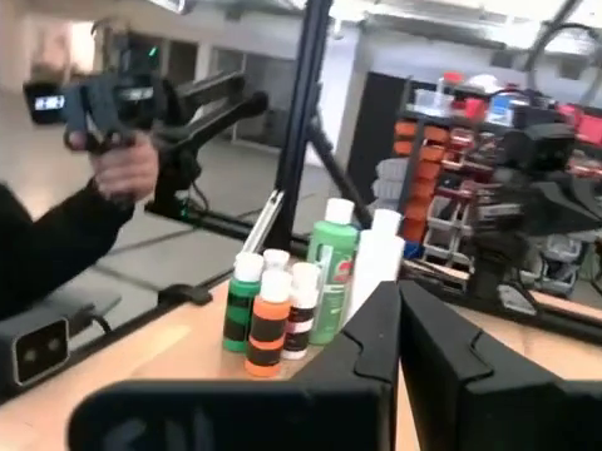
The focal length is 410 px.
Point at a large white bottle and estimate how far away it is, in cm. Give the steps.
Pixel: (380, 251)
Endpoints: (354, 263), (398, 272)
Size in pixels = √((398 - 354)² + (272 - 263)²) = 45 px
Real size ≈ 4.9 cm
Depth = focal length · real size / size in pixels = 410 · 4.9 / 45 = 44.6 cm
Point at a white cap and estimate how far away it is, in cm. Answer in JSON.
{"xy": [337, 206], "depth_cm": 43.4}
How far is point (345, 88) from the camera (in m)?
4.379
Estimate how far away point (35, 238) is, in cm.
66.2
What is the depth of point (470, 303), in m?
0.649
